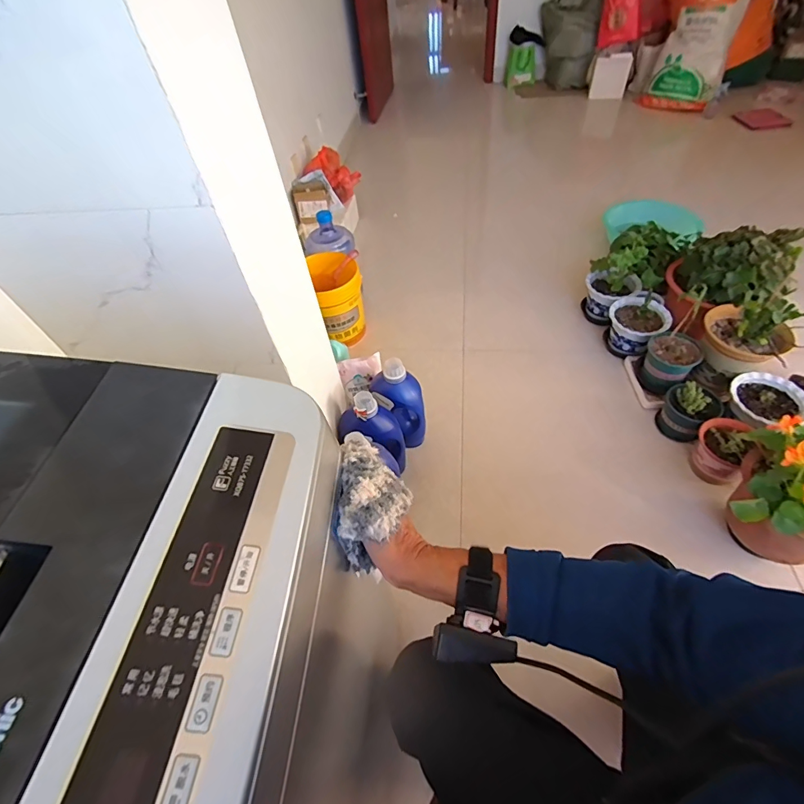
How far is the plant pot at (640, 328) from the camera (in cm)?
144.9
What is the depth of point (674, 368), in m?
1.243
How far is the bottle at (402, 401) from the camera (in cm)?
121.8
